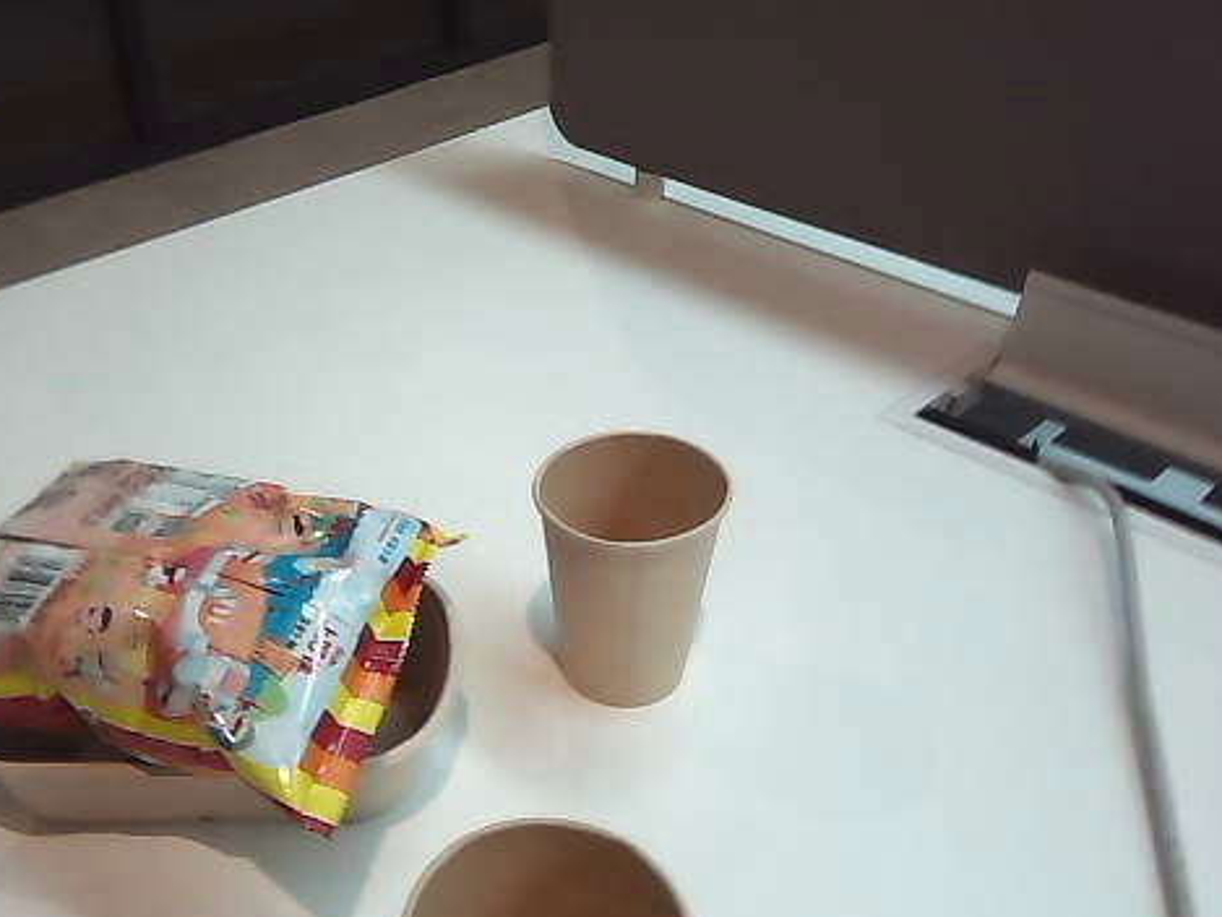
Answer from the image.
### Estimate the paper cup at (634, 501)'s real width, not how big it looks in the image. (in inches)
Maybe 2.3 in.

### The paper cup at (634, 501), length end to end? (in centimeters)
It measures roughly 10.9 cm.

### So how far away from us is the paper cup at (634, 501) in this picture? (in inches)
Looks like 18.9 in.

